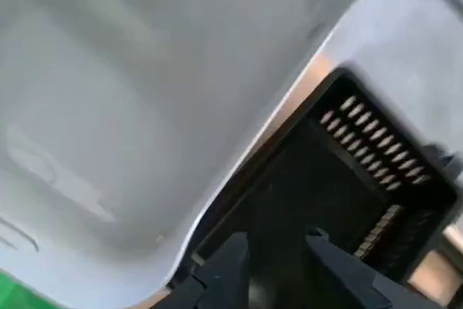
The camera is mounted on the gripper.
Which direction, left or right, would a camera pan that heads away from the black basket near (341, 177)?
left
A card covers exactly one half of the image, right or left. Which half must it be if the part of the black basket near (341, 177) is hidden?
right
If you stood behind the camera looking the way it points, which hand would be on the side of the white bin near (92, 104): right or left?
left
